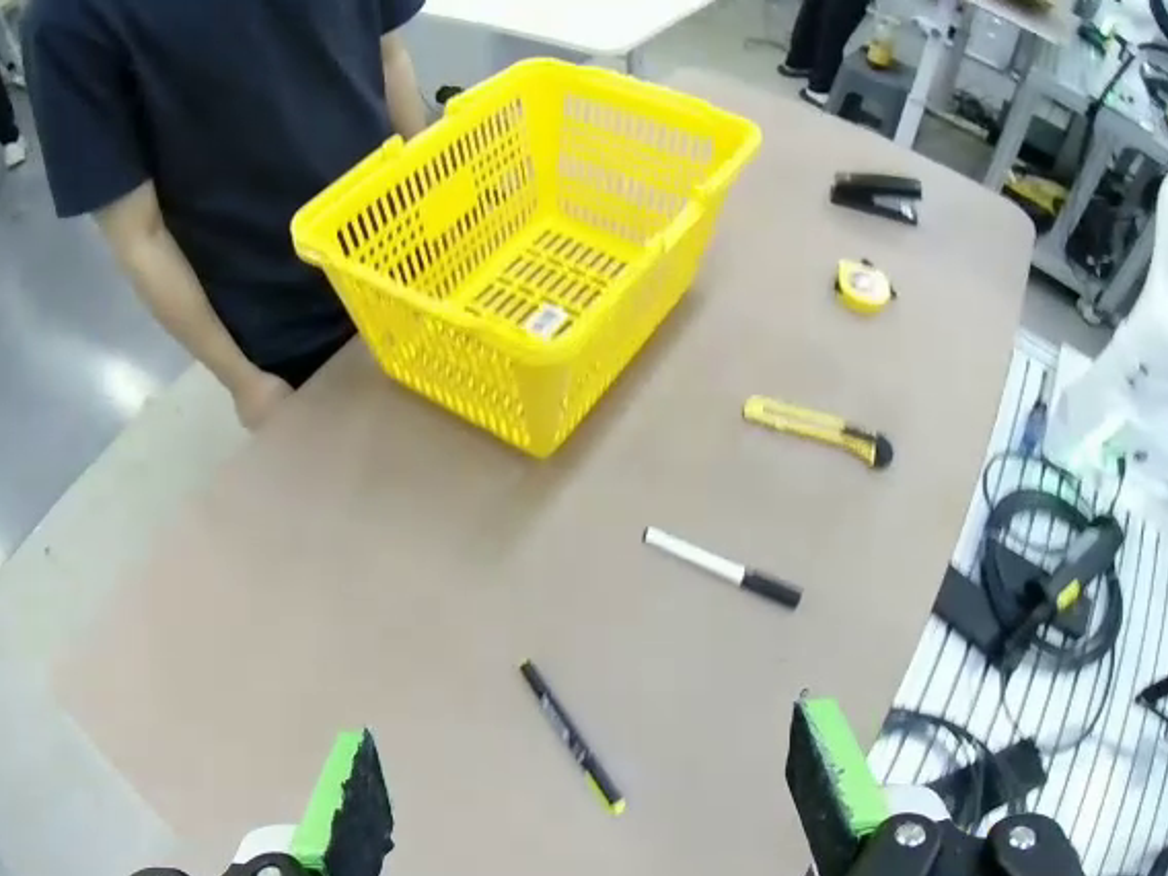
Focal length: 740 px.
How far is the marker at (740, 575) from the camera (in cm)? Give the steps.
True size ≈ 13.5 cm
Edges: (645, 536), (798, 599)
Size in pixels = √((798 - 645)² + (599 - 536)²) = 165 px
Depth = focal length × true size / size in pixels = 740 × 13.5 / 165 = 60.5 cm
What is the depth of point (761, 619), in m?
0.56
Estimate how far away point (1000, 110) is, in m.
2.51
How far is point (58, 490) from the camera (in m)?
1.72
